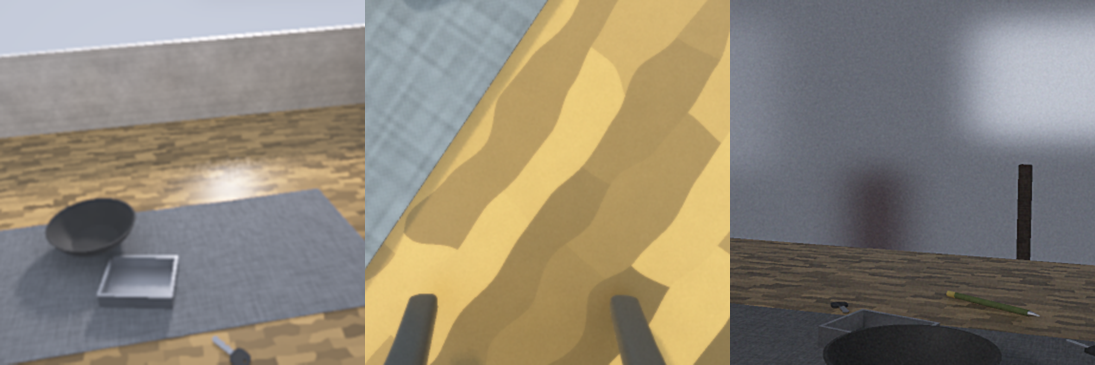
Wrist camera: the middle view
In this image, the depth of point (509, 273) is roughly 14.9 centimetres.
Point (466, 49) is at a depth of 14.6 centimetres.
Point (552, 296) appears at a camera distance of 14.9 centimetres.
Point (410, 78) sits 14.6 centimetres from the camera.
